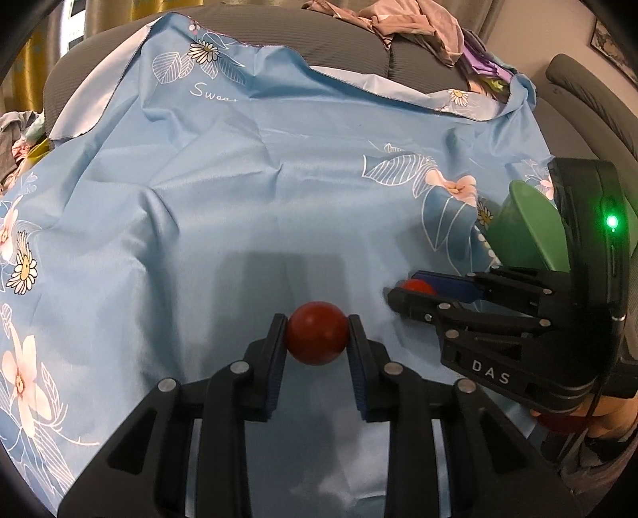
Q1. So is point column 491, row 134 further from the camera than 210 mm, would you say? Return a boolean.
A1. True

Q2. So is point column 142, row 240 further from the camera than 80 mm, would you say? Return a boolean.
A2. True

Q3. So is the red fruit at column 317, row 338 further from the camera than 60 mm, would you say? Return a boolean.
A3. True

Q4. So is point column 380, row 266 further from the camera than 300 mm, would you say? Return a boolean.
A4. False

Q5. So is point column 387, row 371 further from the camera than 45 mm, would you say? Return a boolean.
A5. True

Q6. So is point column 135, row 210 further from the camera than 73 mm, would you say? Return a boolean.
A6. True

